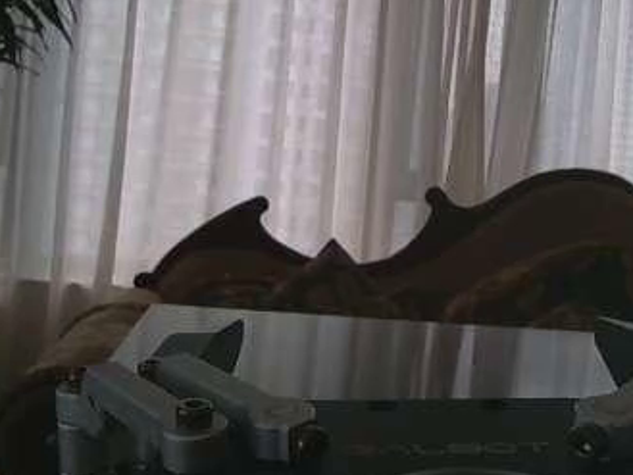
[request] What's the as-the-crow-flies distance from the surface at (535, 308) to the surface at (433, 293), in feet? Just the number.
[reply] 1.0
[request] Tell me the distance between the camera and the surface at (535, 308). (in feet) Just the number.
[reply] 6.9
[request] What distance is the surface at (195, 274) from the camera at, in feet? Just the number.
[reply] 7.3
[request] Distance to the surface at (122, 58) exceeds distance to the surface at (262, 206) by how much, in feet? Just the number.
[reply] 1.5
